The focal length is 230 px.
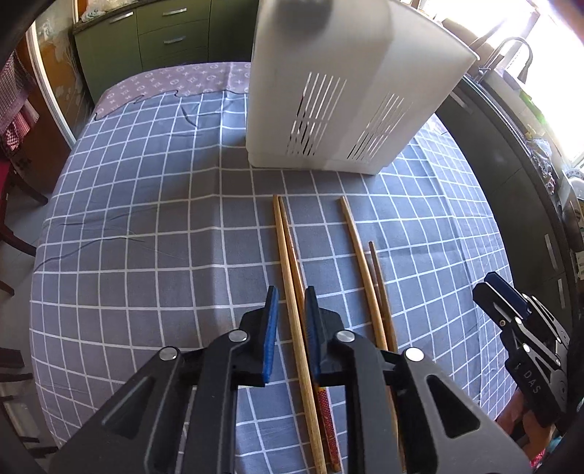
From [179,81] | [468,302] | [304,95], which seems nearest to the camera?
[304,95]

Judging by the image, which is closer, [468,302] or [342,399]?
[342,399]

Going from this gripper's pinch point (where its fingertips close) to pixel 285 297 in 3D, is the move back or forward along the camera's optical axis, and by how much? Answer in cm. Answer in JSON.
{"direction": "forward", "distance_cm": 2.0}

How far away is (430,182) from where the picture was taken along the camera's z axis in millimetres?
233

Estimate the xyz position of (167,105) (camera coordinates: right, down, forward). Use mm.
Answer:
(-144, -156, 201)

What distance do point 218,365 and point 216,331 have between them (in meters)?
0.074

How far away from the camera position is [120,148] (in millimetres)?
168

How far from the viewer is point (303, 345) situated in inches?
5.41

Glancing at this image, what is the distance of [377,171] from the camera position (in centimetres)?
20.8

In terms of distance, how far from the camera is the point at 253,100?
12.2 cm

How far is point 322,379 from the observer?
0.220 feet

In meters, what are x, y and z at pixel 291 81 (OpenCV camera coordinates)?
(0.001, -0.092, 0.107)

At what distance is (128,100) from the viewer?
0.198 meters

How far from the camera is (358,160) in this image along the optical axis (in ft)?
0.615

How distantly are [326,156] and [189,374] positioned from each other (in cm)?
17.8

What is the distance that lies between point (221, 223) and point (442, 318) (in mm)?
216

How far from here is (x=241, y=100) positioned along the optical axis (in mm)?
221

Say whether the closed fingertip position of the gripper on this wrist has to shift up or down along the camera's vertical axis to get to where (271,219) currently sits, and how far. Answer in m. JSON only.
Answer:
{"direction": "up", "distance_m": 0.050}

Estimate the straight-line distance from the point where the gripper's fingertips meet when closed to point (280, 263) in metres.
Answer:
0.034

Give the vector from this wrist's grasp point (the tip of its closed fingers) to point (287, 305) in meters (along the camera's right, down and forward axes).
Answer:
(-0.001, 0.010, 0.017)

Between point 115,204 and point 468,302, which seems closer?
point 115,204

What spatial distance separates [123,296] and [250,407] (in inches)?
4.59

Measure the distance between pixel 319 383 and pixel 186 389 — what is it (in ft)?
0.158

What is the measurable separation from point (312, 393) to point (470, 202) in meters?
0.320

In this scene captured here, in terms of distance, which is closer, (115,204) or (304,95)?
(304,95)

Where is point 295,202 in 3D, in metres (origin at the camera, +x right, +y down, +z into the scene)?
(0.004, -0.030, 0.181)

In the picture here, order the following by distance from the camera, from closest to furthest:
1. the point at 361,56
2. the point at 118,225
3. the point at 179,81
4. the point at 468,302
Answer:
the point at 361,56
the point at 118,225
the point at 468,302
the point at 179,81
